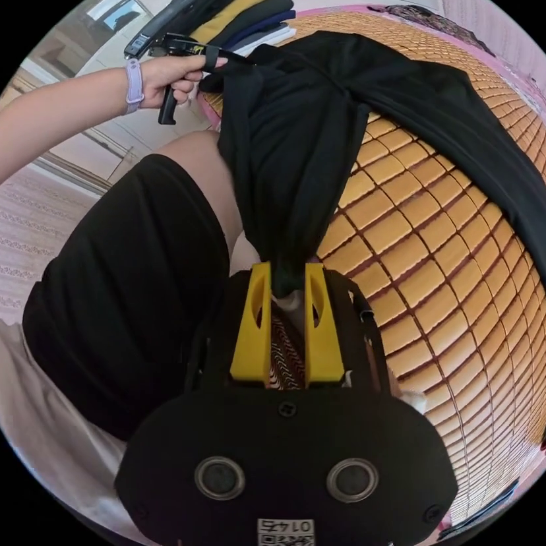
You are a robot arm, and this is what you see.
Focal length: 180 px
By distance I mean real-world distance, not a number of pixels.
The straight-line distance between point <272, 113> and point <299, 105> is 3 cm.
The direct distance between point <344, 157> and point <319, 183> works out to 4 cm.
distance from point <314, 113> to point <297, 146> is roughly 6 cm
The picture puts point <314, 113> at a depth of 16 cm.
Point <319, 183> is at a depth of 15 cm.
